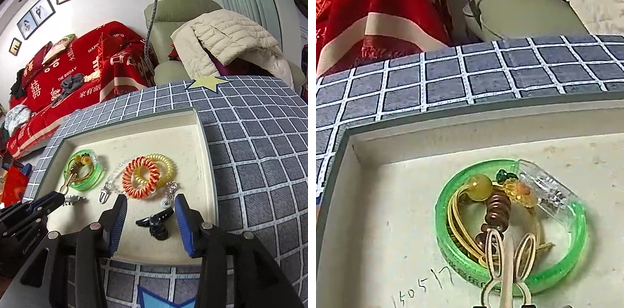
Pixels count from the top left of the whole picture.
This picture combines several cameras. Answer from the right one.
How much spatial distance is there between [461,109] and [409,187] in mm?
60

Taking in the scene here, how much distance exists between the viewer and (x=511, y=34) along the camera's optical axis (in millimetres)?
628

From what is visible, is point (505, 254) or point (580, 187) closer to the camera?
point (505, 254)

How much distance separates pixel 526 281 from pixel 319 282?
95 mm

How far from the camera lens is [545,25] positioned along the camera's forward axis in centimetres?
61.3

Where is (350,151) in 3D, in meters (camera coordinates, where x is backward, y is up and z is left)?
(-0.222, 0.004, 0.077)

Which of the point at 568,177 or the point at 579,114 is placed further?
the point at 579,114

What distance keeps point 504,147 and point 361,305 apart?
0.137 m

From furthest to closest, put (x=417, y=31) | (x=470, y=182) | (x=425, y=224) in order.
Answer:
(x=417, y=31), (x=425, y=224), (x=470, y=182)

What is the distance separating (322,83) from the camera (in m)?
0.371

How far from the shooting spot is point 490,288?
14.1 centimetres

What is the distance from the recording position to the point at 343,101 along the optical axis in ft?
1.084

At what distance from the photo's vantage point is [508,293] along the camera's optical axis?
0.126 metres

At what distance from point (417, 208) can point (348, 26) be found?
71.5 centimetres

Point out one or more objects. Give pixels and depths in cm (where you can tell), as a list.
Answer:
- cream rabbit-ear charm (505, 287): 12.9 cm
- green bangle (511, 229)

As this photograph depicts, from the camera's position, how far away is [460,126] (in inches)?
9.16

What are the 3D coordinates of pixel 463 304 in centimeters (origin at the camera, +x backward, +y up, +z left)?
(-15.4, -6.9, 0.4)

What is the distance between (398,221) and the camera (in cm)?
20.0
